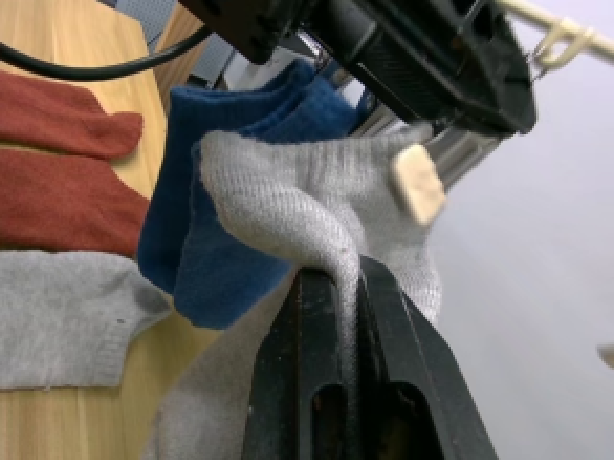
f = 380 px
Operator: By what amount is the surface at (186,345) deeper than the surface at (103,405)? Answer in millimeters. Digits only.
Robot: 55
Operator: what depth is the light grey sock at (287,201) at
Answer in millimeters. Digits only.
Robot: 90
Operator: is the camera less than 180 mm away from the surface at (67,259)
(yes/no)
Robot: no
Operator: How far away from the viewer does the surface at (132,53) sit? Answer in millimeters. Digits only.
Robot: 443
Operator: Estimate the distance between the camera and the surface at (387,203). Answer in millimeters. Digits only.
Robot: 108
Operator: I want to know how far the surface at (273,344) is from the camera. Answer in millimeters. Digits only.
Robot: 66
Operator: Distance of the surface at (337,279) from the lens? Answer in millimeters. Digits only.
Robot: 81
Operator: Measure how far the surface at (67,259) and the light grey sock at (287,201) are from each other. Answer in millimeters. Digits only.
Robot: 222
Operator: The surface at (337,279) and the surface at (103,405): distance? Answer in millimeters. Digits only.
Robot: 210
